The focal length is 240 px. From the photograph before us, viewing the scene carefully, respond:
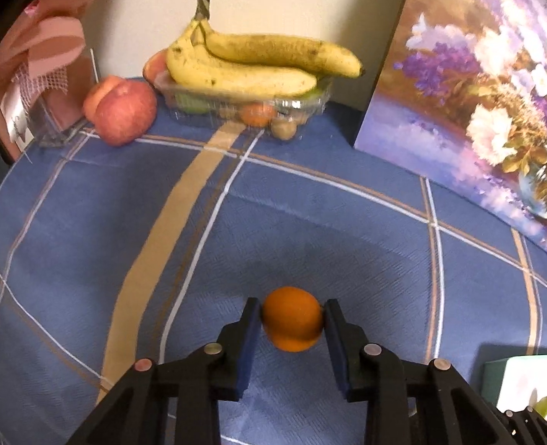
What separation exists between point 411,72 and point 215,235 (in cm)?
23.2

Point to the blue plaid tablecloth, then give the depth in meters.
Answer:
[324,210], 0.191 meters

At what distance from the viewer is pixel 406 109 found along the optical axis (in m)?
0.191

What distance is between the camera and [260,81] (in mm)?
191

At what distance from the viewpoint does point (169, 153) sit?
8.37 inches

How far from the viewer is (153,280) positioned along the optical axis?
14.8 cm

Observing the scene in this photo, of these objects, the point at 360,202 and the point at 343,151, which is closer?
the point at 360,202

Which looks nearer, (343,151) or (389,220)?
(389,220)

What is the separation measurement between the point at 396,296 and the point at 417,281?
2.8cm

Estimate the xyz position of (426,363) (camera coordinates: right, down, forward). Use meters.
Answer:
(0.118, 0.108, 0.130)

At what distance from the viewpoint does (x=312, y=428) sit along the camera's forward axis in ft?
0.350

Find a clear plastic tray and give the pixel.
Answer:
[244,105]

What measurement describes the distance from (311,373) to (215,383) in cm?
9.2

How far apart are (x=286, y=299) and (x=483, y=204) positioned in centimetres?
30.7

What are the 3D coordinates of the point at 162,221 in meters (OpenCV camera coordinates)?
(-0.089, -0.002, 0.172)

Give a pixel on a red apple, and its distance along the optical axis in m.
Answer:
(123, 110), 0.187 m

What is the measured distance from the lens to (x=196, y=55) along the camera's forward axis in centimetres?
19.6

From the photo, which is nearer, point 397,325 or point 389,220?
point 397,325

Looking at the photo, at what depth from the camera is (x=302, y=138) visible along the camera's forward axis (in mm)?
239

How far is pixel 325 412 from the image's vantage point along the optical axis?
113 millimetres
